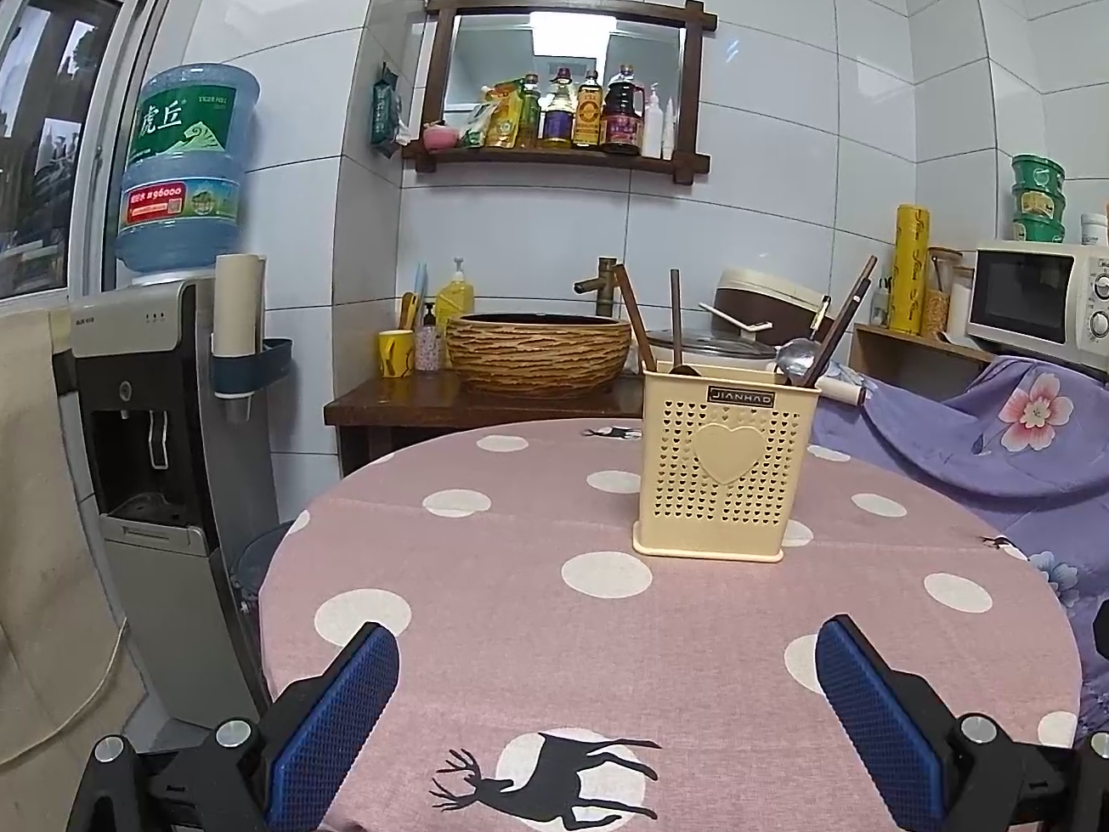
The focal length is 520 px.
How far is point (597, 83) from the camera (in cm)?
103.5
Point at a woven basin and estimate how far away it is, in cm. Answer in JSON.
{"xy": [512, 352], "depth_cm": 90.0}
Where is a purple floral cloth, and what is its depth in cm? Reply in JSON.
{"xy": [1050, 451], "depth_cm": 63.8}
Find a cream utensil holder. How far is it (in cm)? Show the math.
Location: (725, 436)
Opposite edges: (643, 457), (800, 469)
Span in pixels = sqrt((800 - 643)^2 + (469 - 457)^2) = 157 px
Actual span: about 13.0 cm
Depth = focal length * actual span / span in pixels = 520 * 13.0 / 157 = 43.1 cm
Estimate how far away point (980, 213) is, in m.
0.987
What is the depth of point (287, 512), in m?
0.982
